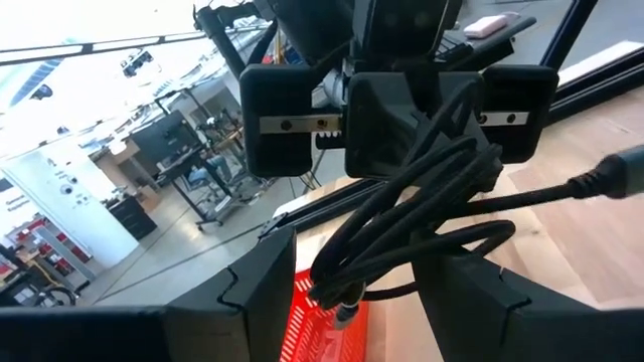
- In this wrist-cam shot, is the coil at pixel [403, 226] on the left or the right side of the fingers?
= right
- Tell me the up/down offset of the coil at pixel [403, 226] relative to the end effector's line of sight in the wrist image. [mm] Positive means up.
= +13
